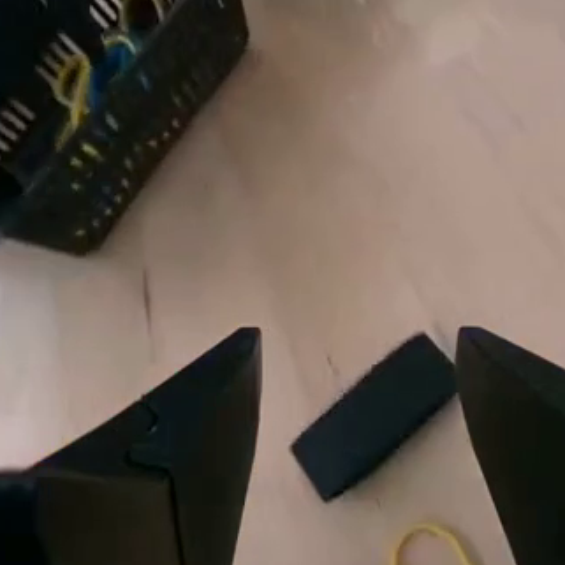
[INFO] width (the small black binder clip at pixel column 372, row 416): 2.1 cm
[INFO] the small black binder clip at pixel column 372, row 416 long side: 5.3 cm
